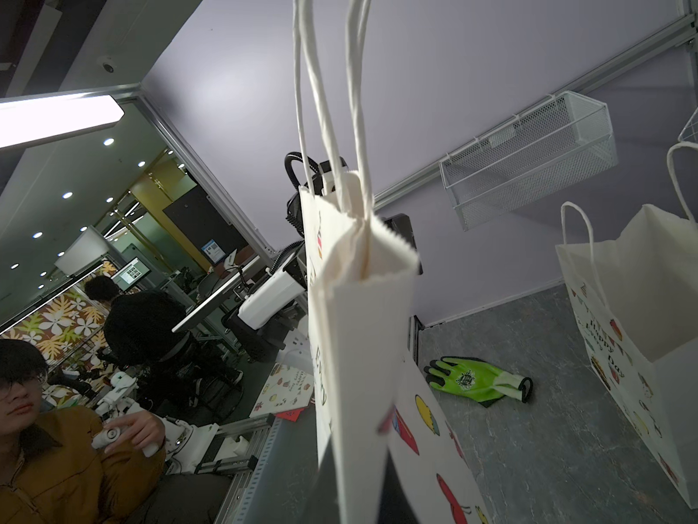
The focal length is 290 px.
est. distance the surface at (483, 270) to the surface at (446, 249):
111mm.
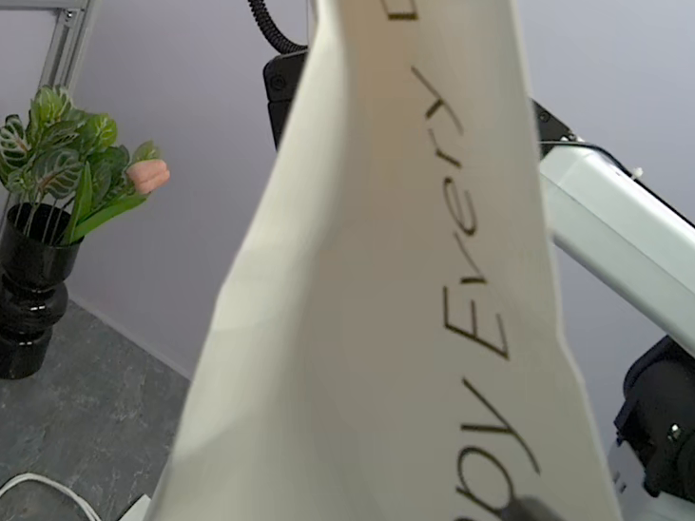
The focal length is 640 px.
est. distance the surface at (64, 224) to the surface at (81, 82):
261mm.
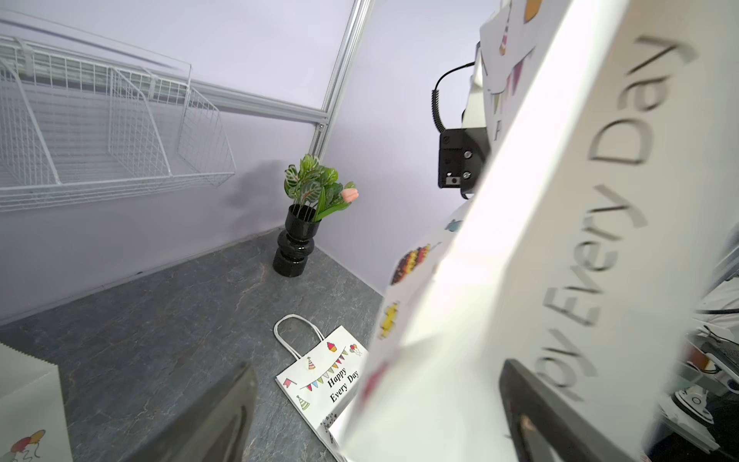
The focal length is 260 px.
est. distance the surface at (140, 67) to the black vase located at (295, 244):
439mm.
